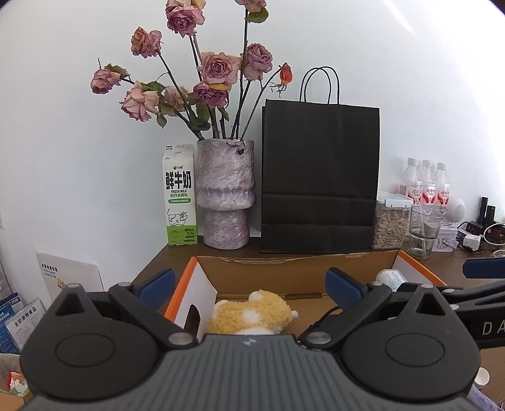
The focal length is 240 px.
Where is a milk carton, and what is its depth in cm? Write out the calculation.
Location: (180, 196)
Endpoints: (177, 145), (181, 244)
Apparent span = sqrt((181 - 177)**2 + (244 - 145)**2) = 99 px
Real span ~ 23.3 cm
Depth = focal length * real span / apparent span = 240 * 23.3 / 99 = 56.5 cm
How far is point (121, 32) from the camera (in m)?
0.49
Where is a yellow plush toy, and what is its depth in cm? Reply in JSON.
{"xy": [252, 313], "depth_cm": 22.7}
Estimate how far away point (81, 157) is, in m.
0.61
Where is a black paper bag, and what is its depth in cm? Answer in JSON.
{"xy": [319, 177], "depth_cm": 47.5}
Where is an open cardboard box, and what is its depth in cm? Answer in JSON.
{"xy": [284, 275], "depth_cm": 33.5}
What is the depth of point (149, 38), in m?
0.33
